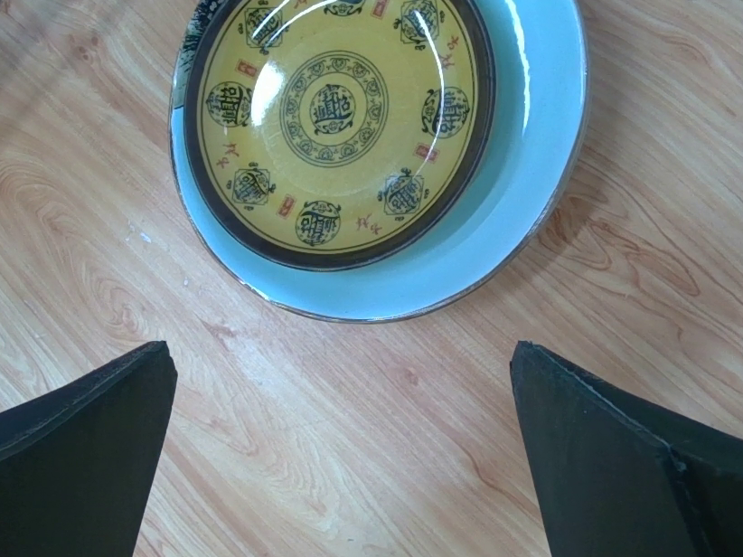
fingertips to the ceramic bowl at (256, 104), forward component along the approach axis only, in mm? Digits only.
Answer: 174
By how much, and which way, is the ceramic bowl at (256, 104) off to the side of the gripper, in mm?
Answer: left 43
What advance is still needed to bring the fingertips level with the small round plate at (340, 86), in mm? Digits only.
Answer: 166
